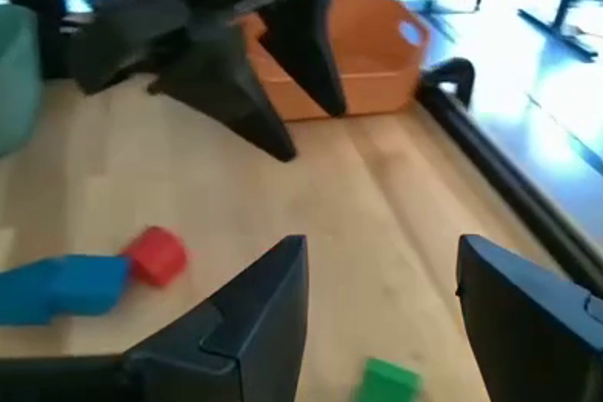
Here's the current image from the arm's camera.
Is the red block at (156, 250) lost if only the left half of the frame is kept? No
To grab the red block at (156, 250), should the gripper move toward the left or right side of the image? Left
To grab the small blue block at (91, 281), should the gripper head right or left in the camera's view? Left
